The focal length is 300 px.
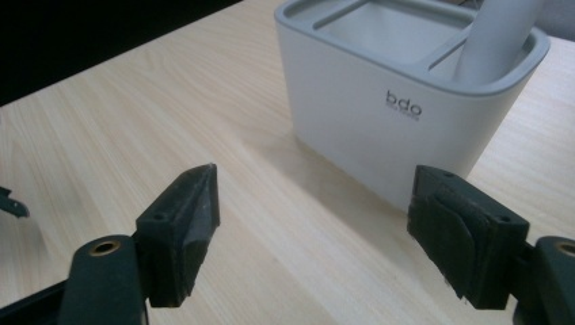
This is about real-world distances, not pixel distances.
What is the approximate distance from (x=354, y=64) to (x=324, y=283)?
0.14 metres

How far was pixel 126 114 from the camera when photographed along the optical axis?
0.33m

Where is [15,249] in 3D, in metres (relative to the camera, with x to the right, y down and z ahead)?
(-0.213, 0.069, 0.230)

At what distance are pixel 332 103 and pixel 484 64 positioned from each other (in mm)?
84

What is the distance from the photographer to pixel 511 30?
129 millimetres

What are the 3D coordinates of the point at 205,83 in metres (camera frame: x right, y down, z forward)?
(-0.097, -0.094, 0.350)

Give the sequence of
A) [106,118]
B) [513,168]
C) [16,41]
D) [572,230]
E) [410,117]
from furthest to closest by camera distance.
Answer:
[16,41]
[106,118]
[513,168]
[572,230]
[410,117]

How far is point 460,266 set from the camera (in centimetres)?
7.4

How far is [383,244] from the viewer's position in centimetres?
20.2

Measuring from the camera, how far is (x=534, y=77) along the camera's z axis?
296 millimetres

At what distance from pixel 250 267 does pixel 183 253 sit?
5.53 inches

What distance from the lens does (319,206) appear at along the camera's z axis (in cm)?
22.7

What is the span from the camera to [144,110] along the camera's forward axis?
32.8cm

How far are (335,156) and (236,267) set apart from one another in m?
0.11

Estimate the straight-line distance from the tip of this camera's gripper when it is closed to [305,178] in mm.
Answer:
133

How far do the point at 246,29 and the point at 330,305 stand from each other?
0.39 metres

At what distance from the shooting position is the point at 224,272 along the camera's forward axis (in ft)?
0.66

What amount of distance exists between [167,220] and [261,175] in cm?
18.6

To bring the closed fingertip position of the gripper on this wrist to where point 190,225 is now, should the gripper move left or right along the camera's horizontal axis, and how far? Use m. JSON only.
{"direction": "left", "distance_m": 0.033}

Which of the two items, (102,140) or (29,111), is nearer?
(102,140)

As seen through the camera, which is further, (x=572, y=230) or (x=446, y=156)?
(x=572, y=230)

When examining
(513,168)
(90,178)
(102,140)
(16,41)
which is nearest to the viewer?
(513,168)

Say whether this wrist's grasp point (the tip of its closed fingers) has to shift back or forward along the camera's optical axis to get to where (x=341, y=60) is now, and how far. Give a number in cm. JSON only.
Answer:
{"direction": "forward", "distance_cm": 5.0}

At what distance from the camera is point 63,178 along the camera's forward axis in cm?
27.5

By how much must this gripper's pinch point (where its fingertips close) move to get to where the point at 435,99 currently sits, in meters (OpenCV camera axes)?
(0.058, -0.035, 0.020)

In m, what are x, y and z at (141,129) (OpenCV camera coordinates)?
(-0.152, -0.035, 0.308)
